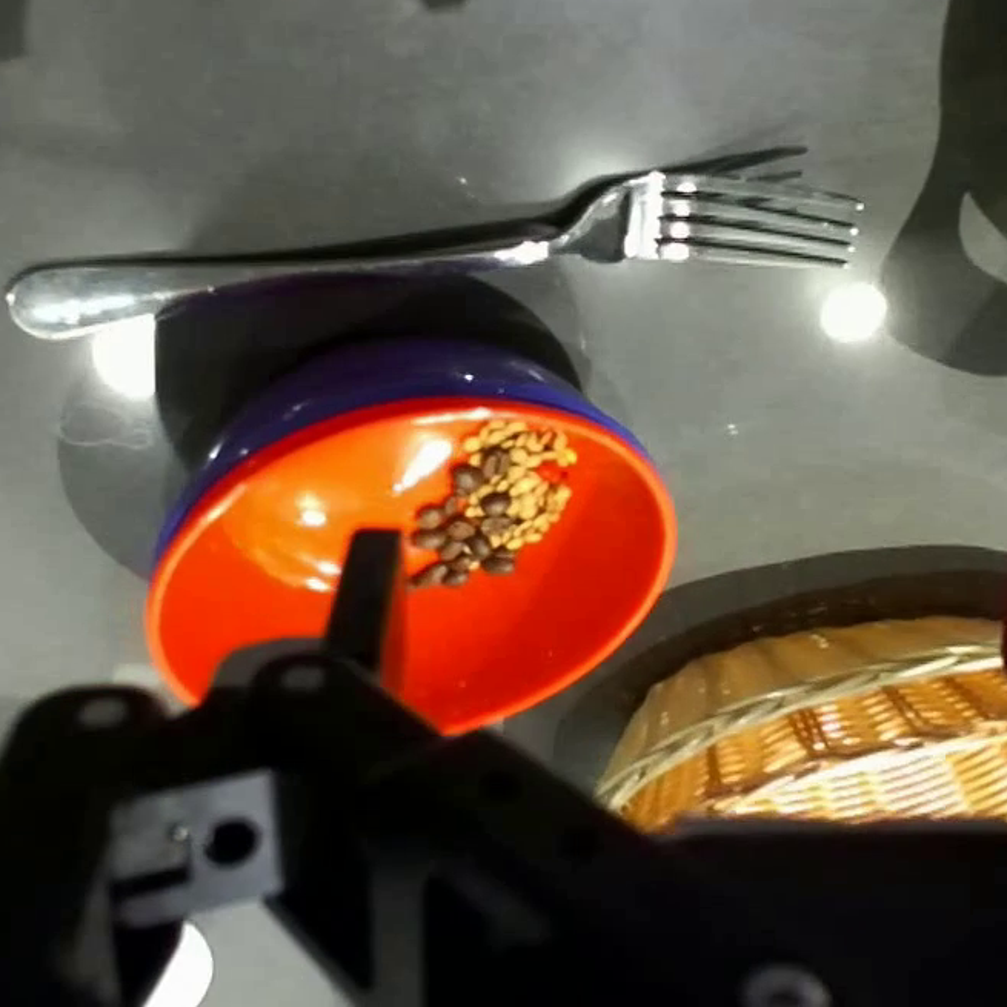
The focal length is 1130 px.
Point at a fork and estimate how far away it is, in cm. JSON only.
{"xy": [382, 266], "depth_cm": 28.2}
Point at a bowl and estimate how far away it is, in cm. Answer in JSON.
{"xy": [517, 614], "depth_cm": 34.4}
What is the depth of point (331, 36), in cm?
24.5
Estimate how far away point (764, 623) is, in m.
0.43
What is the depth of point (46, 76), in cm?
23.8
